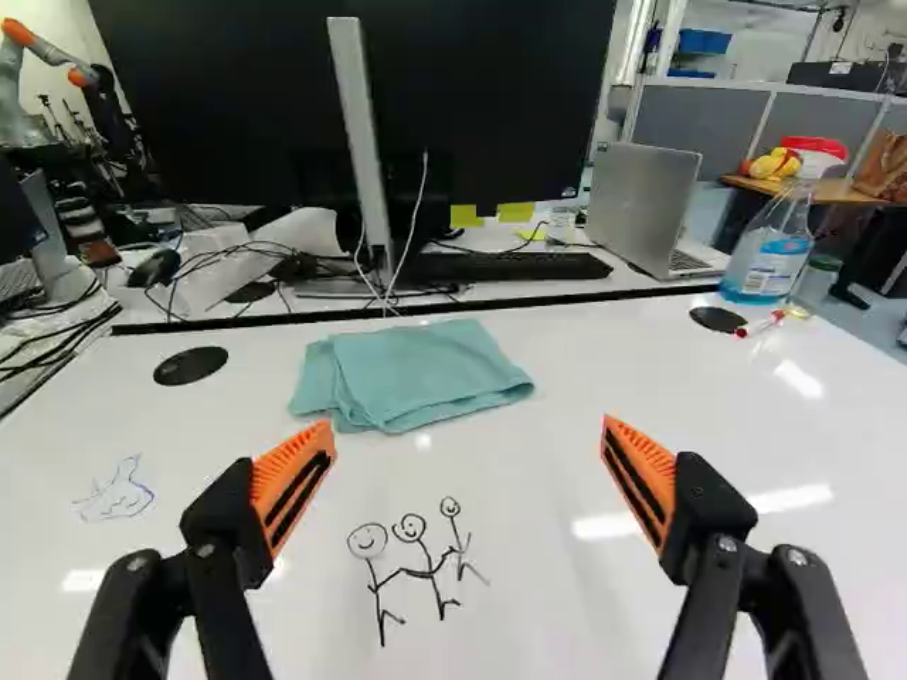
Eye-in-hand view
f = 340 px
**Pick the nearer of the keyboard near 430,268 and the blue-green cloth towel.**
the blue-green cloth towel

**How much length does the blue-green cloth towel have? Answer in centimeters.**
about 27.6 cm

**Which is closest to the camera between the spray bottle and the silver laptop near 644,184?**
the spray bottle

